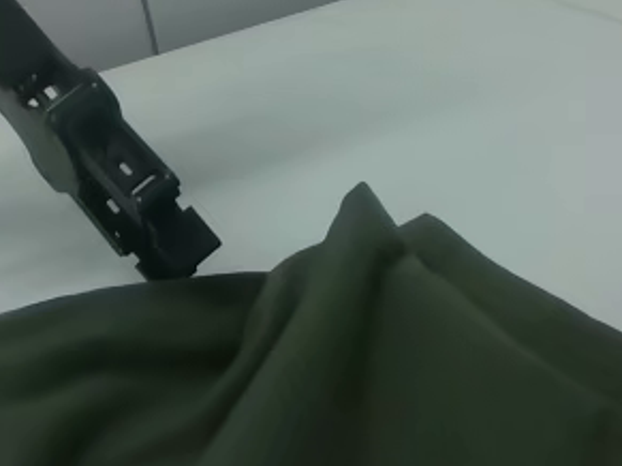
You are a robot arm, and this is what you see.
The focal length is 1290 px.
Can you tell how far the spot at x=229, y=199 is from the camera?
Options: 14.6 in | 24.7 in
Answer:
24.7 in
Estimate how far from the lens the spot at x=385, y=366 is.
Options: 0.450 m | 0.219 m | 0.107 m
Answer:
0.450 m
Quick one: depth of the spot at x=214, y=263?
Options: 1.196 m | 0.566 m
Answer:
0.566 m
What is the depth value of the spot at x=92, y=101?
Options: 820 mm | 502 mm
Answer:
502 mm
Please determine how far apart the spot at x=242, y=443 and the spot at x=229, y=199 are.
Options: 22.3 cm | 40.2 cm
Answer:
22.3 cm
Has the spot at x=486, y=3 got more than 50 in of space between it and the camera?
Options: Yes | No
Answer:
No
